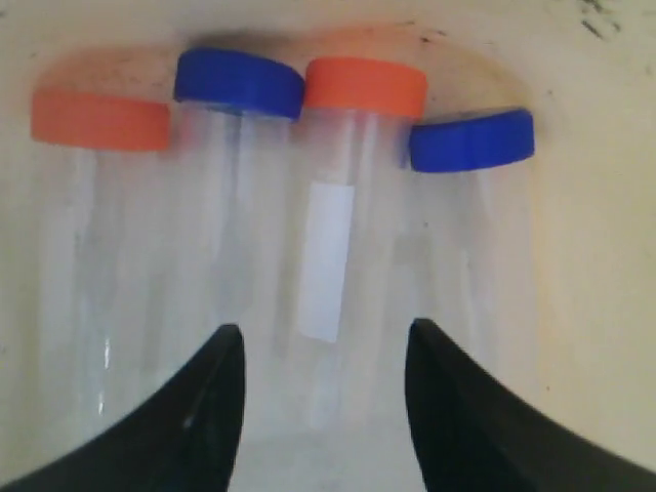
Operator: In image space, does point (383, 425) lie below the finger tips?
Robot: Yes
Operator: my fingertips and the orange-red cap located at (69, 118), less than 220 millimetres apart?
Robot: Yes
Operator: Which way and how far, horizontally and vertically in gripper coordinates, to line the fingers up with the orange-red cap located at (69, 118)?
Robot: Left by 64 millimetres; up by 52 millimetres
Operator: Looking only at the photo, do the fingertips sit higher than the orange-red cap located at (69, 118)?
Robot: No
